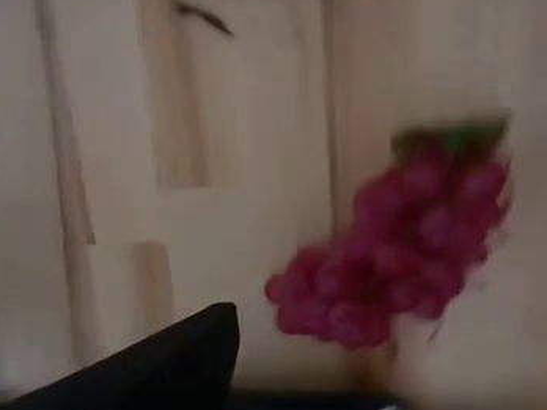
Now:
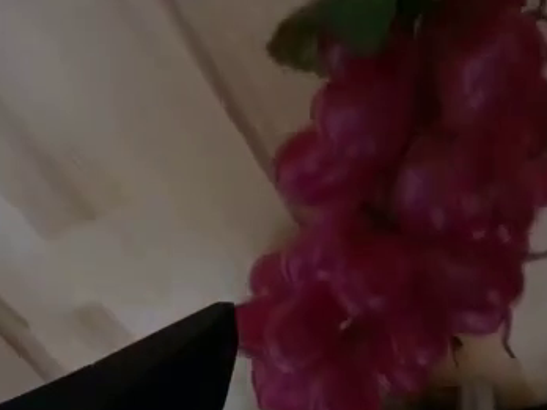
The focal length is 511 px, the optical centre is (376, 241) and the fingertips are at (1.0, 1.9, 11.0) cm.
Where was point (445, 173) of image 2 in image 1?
[446, 221]
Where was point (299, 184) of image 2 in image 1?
[370, 202]
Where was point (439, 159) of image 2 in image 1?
[445, 214]
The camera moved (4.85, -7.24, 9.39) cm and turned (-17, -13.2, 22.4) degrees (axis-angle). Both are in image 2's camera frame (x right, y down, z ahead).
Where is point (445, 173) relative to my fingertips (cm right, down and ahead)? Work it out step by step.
In image 1: (446, 221)
Lens distortion: small
Corrected for the turn = (446, 221) rotated by (17, 13.2, -22.4) degrees = (532, 6)
Shift in y = 6 - 173 = -167 px
Pixels from centre = 6 - 241 = -235 px
Depth = (focal length * move down - pixels from centre * move ahead) / shift = (511 * (-7.24) - (-235) * 9.39) / (-167) = (-3699.64 - (-2206.65)) / (-167) = -1492.99 / (-167) = 8.9 cm
Right of the camera = (x - centre x) * depth / focal length = (445 - 376) * 8.9 / 511 = 1.2 cm
Down from the camera = (y - centre y) * depth / focal length = (173 - 241) * 8.9 / 511 = -1.2 cm
From the fingertips = (right, down, depth) - fingertips = (1.2, -1.2, 8.9) - (1.0, 1.9, 11.0) = (0.2, -3.1, -2.1) cm
Between the fingers? no
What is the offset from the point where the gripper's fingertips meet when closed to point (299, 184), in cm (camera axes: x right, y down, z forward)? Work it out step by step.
In image 1: (370, 202)
Lens distortion: small
Corrected for the turn = (370, 202) rotated by (17, 13.2, -22.4) degrees = (444, 24)
Shift in y = 24 - 184 = -160 px
Pixels from centre = 24 - 241 = -217 px
Depth = (focal length * move down - pixels from centre * move ahead) / shift = (511 * (-7.24) - (-217) * 9.39) / (-160) = (-3699.64 - (-2037.63)) / (-160) = -1662.01 / (-160) = 10.4 cm
Right of the camera = (x - centre x) * depth / focal length = (299 - 376) * 10.4 / 511 = -1.6 cm
Down from the camera = (y - centre y) * depth / focal length = (184 - 241) * 10.4 / 511 = -1.2 cm
From the fingertips = (right, down, depth) - fingertips = (-1.6, -1.2, 10.4) - (1.0, 1.9, 11.0) = (-2.6, -3.1, -0.6) cm
Between the fingers? no
